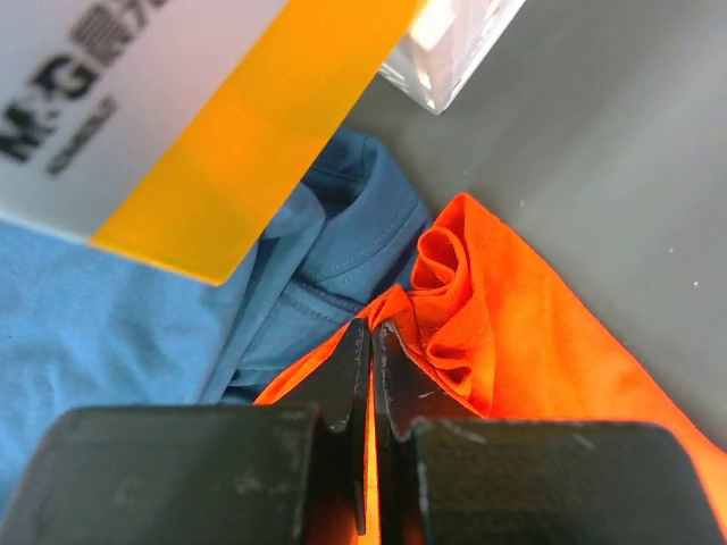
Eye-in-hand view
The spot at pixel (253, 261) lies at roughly 13.1 centimeters from the camera.
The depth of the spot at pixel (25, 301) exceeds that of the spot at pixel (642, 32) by 3.3 centimeters.
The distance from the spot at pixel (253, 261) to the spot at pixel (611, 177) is 12.0 centimeters.
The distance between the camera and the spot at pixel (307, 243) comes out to 13.7 centimeters.
